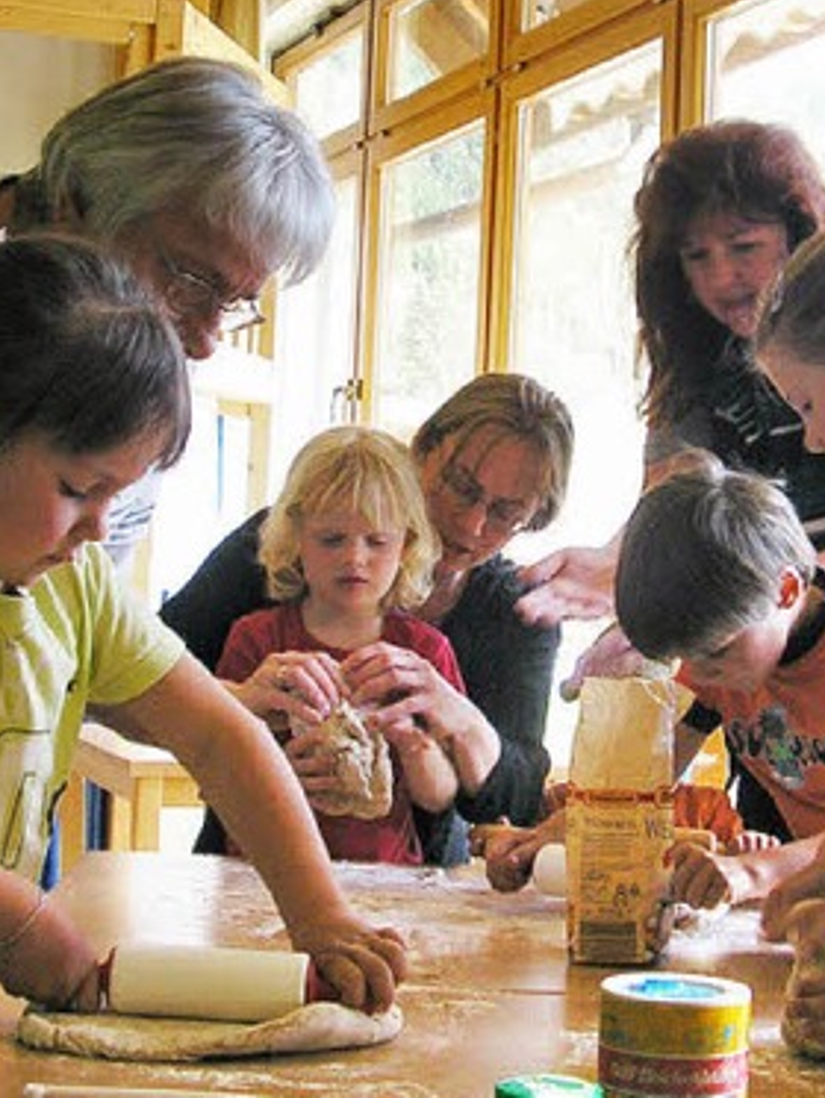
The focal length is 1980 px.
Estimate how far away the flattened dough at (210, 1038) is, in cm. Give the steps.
Opposite edges: (16, 1038), (402, 1028)
True span ≈ 23.7 cm
Span in pixels = √((402 − 16)² + (1038 − 1028)²) = 386 px
Distance = focal length × true span / span in pixels = 1980 × 23.7 / 386 = 121.6 cm
